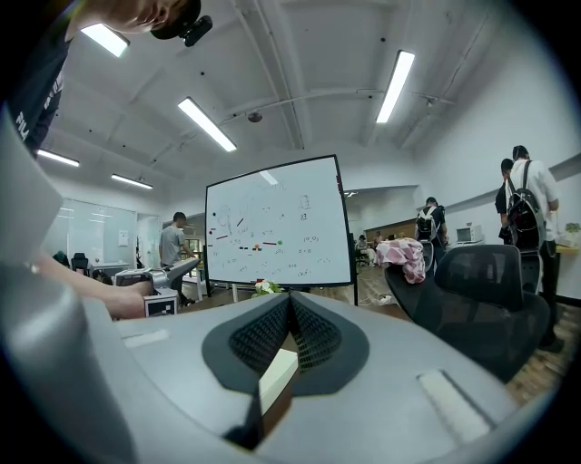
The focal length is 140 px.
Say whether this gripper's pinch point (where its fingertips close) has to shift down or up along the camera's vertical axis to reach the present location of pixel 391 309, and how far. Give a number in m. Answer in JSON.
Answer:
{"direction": "down", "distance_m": 0.350}

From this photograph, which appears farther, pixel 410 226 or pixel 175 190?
pixel 175 190

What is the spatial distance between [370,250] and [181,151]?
6585 mm

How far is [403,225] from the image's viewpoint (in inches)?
130.39

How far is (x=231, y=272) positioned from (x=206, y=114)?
205.7 centimetres

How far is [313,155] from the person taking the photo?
10.220 feet

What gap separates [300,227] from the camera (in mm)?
946

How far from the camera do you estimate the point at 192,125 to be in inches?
90.18

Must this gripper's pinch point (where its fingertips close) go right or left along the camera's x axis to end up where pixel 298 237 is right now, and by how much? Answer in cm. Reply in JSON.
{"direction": "right", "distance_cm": 6.0}

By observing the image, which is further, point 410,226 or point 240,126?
point 410,226

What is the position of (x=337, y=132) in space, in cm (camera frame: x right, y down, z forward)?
(111.8, -226.4, 281.3)

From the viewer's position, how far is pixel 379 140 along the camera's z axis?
9.231 ft

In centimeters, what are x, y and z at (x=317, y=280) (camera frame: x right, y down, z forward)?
(18.0, 35.8, 87.8)

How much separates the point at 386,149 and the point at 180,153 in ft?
18.23

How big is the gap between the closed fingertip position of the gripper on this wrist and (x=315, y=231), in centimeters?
82.8

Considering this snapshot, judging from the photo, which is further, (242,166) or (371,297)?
(242,166)

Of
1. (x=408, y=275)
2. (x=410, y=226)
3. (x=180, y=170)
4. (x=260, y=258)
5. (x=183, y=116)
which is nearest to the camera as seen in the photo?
(x=408, y=275)

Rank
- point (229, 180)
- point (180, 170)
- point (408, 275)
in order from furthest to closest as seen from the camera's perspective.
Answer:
point (180, 170), point (229, 180), point (408, 275)

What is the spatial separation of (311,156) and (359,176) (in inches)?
48.83

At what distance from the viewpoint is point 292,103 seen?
1922mm

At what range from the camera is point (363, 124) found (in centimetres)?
246.9

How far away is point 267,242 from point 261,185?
0.46 m

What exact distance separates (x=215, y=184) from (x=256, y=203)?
0.53 meters

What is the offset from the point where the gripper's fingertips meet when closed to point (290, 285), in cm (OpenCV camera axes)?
(0.4, 36.1, 81.5)

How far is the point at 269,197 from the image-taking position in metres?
1.03

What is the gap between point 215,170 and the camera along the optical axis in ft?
11.98

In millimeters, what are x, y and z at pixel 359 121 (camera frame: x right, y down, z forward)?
(1520, -2342, 2416)
